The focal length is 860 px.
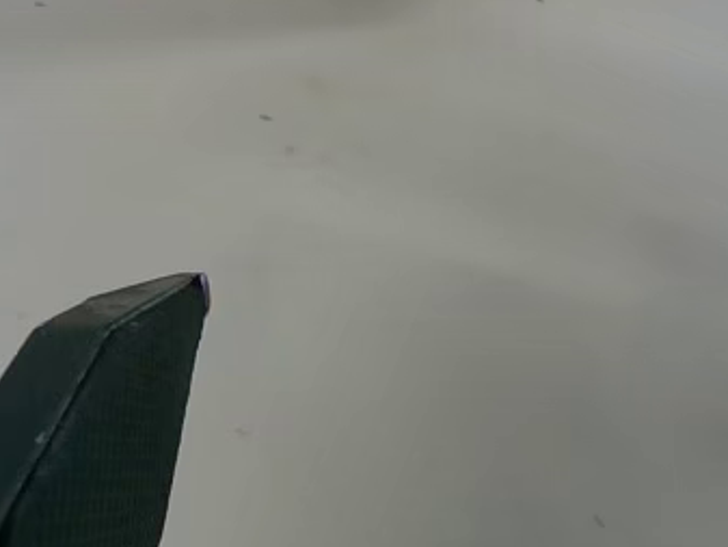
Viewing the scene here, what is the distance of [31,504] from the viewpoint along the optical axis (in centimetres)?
6.2

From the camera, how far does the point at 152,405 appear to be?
8.5 cm

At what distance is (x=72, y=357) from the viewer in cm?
7.2

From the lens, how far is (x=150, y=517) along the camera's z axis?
85 mm

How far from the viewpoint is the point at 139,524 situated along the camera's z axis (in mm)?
82

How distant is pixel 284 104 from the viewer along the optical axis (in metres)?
0.220
